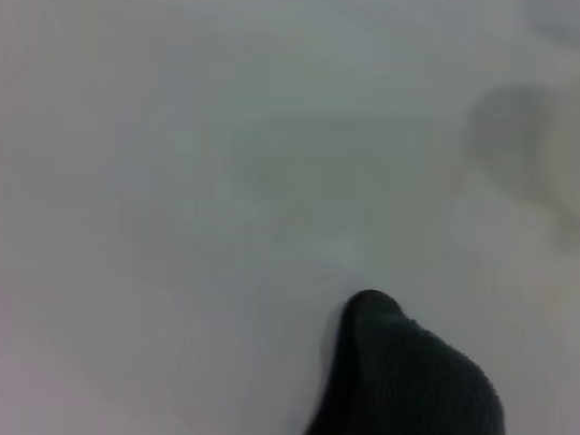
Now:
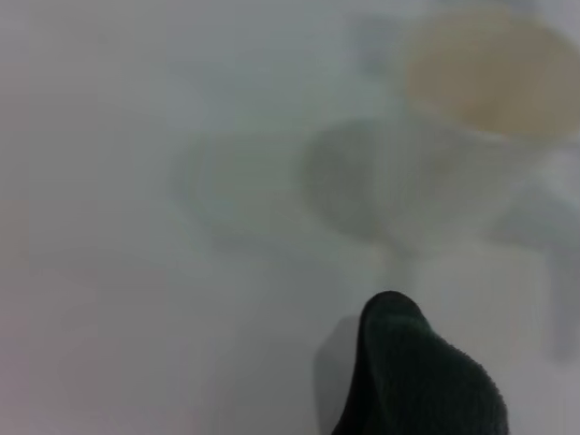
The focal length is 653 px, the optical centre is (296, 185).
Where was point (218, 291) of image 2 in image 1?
[351, 233]
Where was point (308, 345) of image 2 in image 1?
[438, 294]
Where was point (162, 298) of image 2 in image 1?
[299, 232]
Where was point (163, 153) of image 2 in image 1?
[301, 98]
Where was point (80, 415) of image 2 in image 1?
[223, 327]
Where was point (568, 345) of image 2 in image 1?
out of view
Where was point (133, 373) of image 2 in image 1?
[272, 297]
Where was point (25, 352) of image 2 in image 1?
[174, 265]
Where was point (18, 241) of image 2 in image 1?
[169, 164]
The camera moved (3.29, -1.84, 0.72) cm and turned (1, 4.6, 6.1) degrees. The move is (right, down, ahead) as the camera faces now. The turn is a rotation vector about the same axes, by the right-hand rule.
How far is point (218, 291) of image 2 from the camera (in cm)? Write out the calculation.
In image 1: (351, 233)
Lens distortion: small
Without the rotation = (351, 233) rotated by (-1, -4.6, -6.1) degrees = (304, 241)
Shift in x = 304 - 218 = 86 px
Pixels from centre = 304 - 296 = 8 px
Depth = (focal length × move right - pixels from centre × move ahead) / shift = (653 × 3.29 - 8 × 0.72) / 86 = (2148.37 - 5.76) / 86 = 2142.61 / 86 = 24.9 cm
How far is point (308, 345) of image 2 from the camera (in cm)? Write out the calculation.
In image 1: (438, 294)
Lens distortion: small
Without the rotation = (438, 294) rotated by (-1, -4.6, -6.1) degrees = (396, 291)
Shift in x = 396 - 308 = 88 px
Pixels from centre = 396 - 296 = 100 px
Depth = (focal length × move right - pixels from centre × move ahead) / shift = (653 × 3.29 - 100 × 0.72) / 88 = (2148.37 - 72) / 88 = 2076.37 / 88 = 23.6 cm
